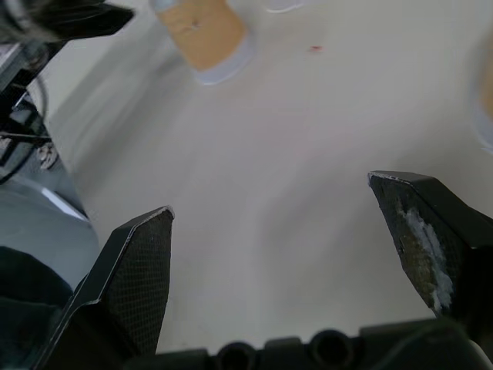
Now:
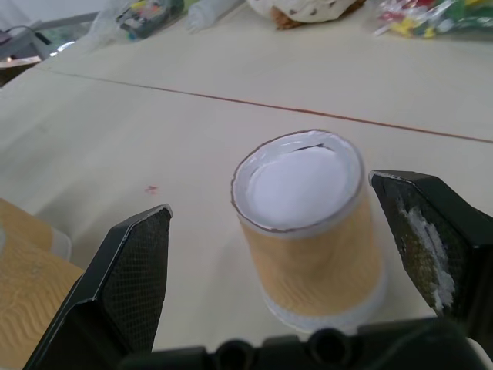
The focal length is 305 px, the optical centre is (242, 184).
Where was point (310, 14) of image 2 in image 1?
out of view
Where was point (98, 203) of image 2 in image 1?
[270, 77]
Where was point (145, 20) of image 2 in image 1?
out of view
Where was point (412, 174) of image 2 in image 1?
on the gripper
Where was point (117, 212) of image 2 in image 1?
[291, 83]
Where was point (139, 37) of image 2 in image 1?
out of view
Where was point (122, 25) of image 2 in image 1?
out of view
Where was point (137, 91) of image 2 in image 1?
out of view
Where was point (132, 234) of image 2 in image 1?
on the gripper
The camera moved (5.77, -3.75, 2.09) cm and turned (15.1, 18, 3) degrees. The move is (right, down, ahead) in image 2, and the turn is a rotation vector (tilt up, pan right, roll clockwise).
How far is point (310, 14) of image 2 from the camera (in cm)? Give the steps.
In image 1: out of view, so can't triangulate
Depth by eye ≈ 35.6 cm
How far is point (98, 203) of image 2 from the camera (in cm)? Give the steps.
In image 1: (270, 77)
Lens distortion: small
Without the rotation = (270, 77) rotated by (-15.1, -18, -3) degrees = (170, 162)
Parallax in x = 170 - 98 = 72 px
Pixels from centre = 170 - 242 = -72 px
Depth = (focal length * move right - pixels from centre * move ahead) / parallax = (305 * 5.77 - (-72) * 2.09) / 72 = (1759.85 - (-150.48)) / 72 = 1910.33 / 72 = 26.5 cm
